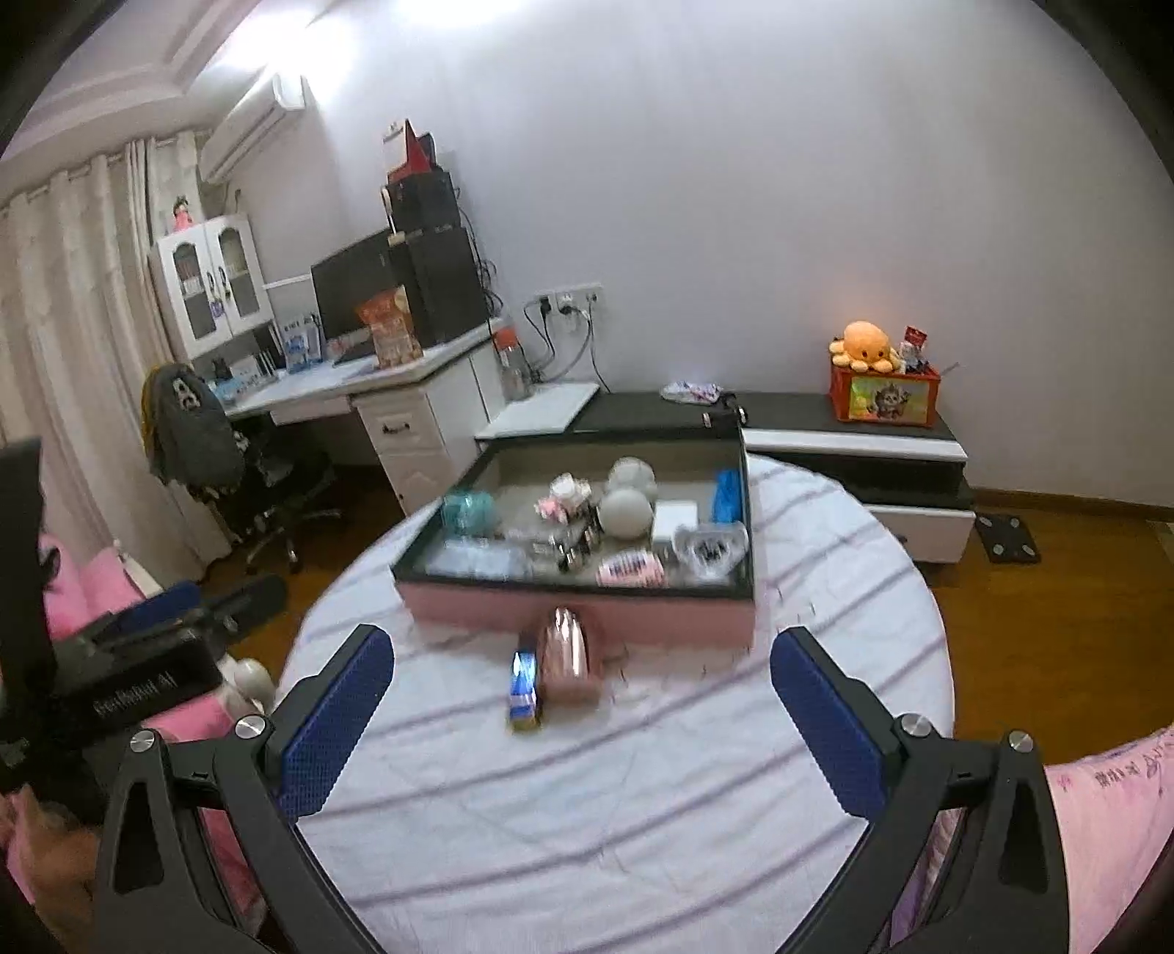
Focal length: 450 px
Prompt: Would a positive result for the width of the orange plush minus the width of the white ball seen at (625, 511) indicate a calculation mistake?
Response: no

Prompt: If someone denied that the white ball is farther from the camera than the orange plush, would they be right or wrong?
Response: right

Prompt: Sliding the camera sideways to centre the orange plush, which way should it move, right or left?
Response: right

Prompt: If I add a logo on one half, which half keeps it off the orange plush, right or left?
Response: left

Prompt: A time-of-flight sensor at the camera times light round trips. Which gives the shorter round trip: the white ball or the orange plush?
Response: the white ball

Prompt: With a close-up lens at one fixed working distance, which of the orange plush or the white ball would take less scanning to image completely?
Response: the white ball

